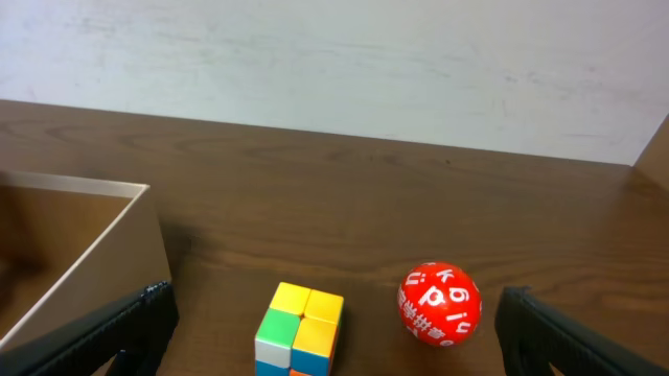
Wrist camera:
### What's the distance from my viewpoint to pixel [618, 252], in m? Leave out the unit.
0.400

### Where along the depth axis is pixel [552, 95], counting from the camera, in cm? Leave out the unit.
56.3

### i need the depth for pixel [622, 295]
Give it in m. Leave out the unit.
0.341

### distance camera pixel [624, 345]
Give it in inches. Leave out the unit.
11.5

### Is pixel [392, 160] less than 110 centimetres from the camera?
Yep.

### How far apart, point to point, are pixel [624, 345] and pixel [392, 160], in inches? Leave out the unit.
13.7

